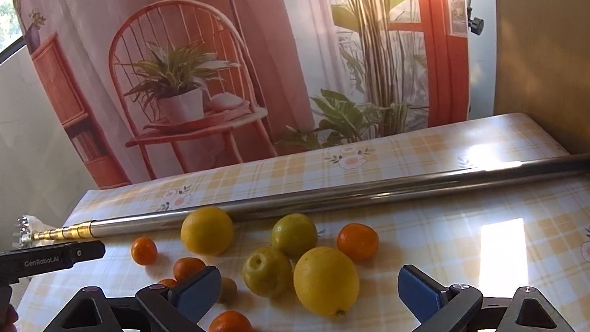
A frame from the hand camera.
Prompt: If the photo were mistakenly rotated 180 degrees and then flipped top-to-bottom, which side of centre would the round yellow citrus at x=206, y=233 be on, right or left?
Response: right

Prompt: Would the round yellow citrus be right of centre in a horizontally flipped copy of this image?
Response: yes

